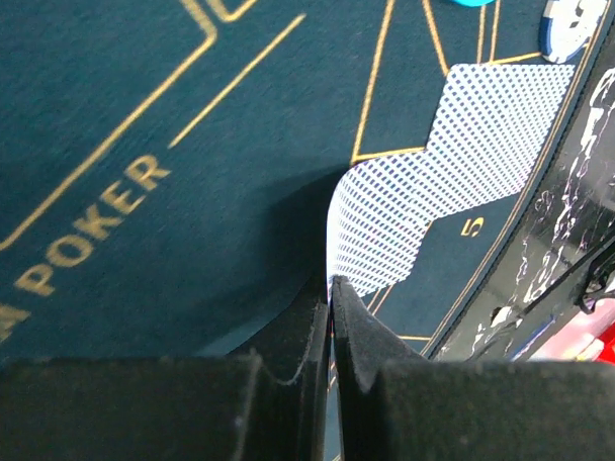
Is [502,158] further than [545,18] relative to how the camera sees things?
Yes

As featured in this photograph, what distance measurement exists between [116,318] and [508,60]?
0.151m

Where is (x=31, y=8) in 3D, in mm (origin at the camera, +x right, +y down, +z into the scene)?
(-43, -34, 70)

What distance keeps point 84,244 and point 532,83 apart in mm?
166

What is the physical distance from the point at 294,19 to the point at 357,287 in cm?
10.4

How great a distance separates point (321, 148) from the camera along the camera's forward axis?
12.1 cm

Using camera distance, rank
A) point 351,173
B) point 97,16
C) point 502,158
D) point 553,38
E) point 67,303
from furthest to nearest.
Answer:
point 502,158, point 553,38, point 351,173, point 67,303, point 97,16

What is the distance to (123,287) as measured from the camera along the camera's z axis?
0.108 metres

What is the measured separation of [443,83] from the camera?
0.137 metres

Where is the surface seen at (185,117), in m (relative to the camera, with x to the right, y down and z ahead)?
(-0.025, -0.024, 0.094)

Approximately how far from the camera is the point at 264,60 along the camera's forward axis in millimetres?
97

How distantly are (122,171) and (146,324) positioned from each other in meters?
0.045

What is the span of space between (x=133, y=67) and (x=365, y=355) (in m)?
0.068

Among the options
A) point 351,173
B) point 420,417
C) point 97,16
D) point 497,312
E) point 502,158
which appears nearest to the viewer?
point 420,417

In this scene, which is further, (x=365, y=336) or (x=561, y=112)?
(x=561, y=112)

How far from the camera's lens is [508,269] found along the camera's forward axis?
0.284 m

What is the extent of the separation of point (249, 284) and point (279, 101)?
0.056m

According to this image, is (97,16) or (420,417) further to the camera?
(97,16)

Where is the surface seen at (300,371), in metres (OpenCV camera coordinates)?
(-0.001, 0.022, 0.069)

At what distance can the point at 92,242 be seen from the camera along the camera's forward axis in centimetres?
9.7

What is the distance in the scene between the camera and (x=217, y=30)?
0.289ft

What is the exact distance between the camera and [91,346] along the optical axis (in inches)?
4.39

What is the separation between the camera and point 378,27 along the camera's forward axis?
11.0 centimetres
